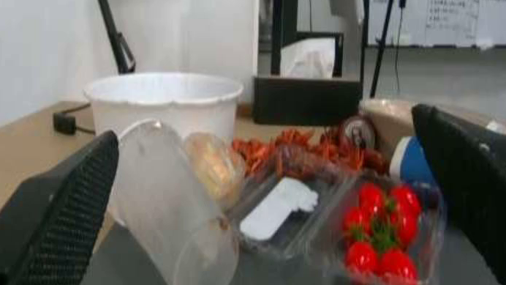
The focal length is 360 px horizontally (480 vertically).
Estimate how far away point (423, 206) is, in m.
0.396
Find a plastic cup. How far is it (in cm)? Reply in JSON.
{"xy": [168, 211], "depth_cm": 26.7}
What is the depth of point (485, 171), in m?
0.082
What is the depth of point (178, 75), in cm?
61.9
